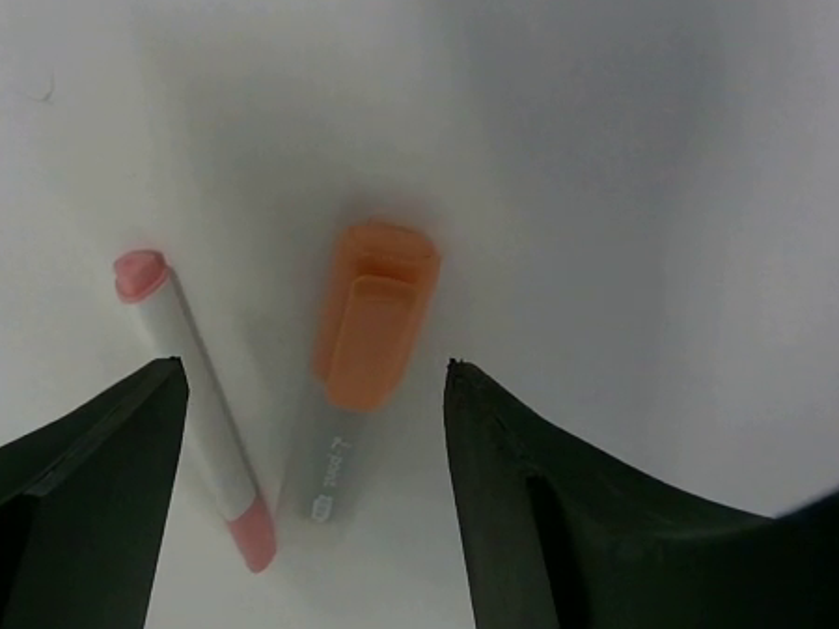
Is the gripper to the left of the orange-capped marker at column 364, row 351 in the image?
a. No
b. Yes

b

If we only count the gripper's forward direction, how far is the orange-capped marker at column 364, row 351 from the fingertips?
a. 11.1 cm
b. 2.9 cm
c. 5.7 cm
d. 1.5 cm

d

